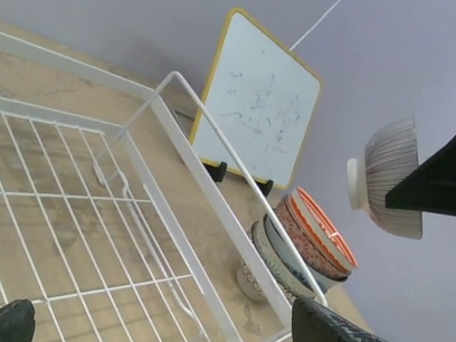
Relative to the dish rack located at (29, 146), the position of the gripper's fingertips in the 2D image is lower.
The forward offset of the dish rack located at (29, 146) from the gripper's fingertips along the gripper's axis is 27 centimetres.
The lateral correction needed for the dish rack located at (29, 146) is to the left.
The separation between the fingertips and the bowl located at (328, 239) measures 34 centimetres.
